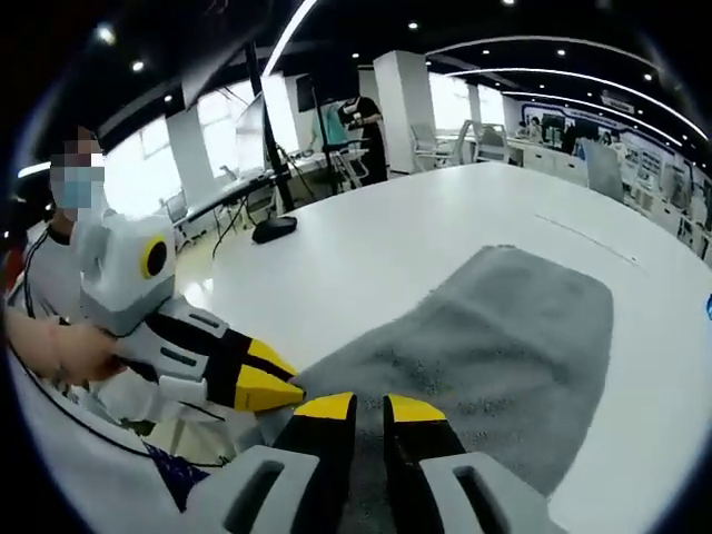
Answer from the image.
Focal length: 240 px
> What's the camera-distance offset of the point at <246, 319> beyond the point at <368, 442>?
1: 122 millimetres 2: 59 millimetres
1
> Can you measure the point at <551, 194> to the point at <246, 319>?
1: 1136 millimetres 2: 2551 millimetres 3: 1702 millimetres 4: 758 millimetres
4
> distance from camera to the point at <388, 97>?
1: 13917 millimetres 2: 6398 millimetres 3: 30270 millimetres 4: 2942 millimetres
4
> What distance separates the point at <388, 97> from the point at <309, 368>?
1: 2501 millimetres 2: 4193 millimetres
2
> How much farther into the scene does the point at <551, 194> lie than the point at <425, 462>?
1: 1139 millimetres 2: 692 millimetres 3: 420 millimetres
3
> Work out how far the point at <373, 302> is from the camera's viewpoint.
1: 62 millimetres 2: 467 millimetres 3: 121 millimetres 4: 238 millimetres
4
